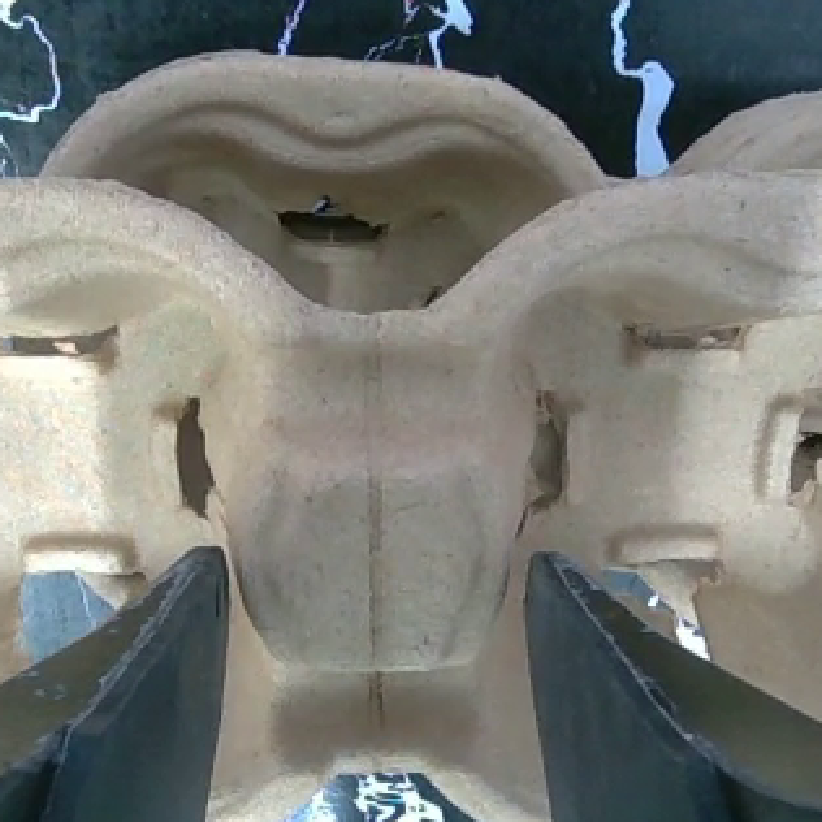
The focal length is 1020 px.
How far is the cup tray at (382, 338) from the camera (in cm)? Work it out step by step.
Physical span ≈ 10.8 cm
Edges: (382, 66), (382, 771)
Span in pixels = 771 - 66 = 705 px
Distance = focal length · physical span / span in pixels = 1020 · 10.8 / 705 = 15.6 cm
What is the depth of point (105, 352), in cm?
16.1
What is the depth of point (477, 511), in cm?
13.2
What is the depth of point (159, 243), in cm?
12.3
